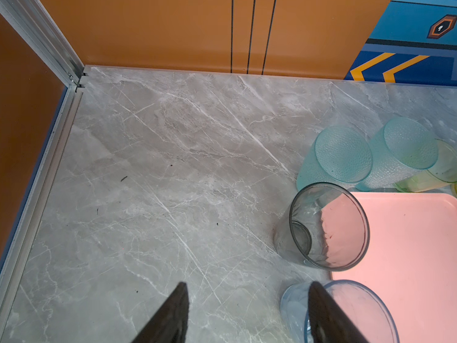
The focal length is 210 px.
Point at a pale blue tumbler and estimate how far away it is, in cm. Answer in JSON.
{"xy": [403, 146], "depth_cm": 28.3}
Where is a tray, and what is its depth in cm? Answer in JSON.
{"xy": [423, 267], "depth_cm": 33.6}
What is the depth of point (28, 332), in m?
0.261
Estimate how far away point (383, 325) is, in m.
0.181
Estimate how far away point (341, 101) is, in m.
0.454
